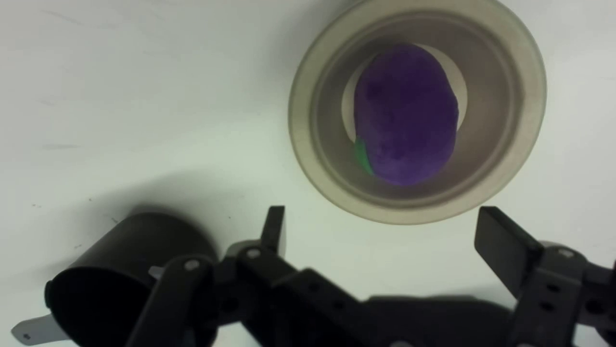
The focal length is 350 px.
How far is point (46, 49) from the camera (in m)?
0.26
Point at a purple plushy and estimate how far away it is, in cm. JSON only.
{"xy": [405, 98], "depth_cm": 18.7}
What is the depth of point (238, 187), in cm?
30.1
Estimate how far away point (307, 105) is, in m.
0.23
